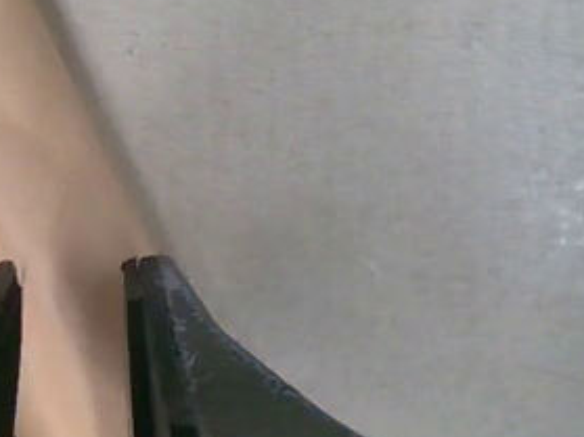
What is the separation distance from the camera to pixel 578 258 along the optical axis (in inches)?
7.30

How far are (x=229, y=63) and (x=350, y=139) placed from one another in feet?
0.09

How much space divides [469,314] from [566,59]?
0.172 ft

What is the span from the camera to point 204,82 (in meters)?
0.17

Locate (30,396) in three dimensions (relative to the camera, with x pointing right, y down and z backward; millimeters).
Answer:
(-53, 36, -179)

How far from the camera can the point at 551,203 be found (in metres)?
0.18

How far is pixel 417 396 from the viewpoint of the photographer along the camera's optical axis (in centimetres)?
19.2

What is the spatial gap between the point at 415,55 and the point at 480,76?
1.3cm

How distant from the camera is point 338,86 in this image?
17.3 cm

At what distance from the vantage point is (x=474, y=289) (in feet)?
0.61

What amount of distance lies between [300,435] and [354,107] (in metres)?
0.10

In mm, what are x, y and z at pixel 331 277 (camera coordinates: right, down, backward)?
(7, 11, -184)

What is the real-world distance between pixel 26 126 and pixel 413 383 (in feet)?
0.30

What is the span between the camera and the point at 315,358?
189 millimetres

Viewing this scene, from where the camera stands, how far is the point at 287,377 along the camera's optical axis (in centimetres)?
19.0

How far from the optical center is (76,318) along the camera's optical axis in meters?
0.18

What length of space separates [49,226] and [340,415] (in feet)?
0.23

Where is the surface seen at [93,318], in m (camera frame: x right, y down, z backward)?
(-0.039, 0.020, -0.176)
